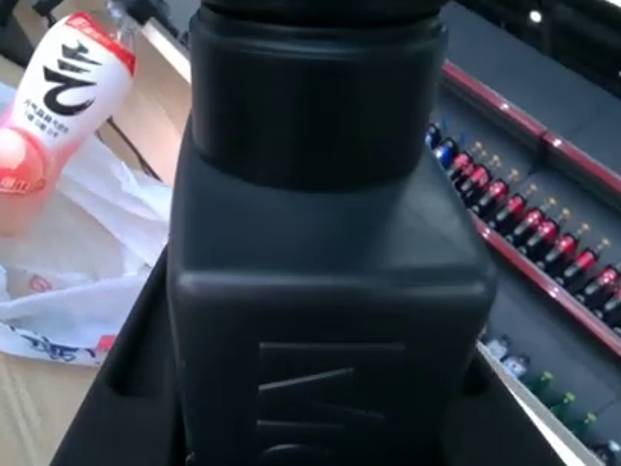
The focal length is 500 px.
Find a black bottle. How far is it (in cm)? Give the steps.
Pixel: (576, 271)
Opposite edges: (561, 284), (608, 240)
Apparent size = √((608 - 561)² + (284 - 240)²) = 64 px
True size ≈ 23.8 cm
Distance = focal length × true size / apparent size = 500 × 23.8 / 64 = 185.9 cm
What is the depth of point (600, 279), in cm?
183.2
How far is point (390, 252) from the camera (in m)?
0.06
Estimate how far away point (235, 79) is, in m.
0.06
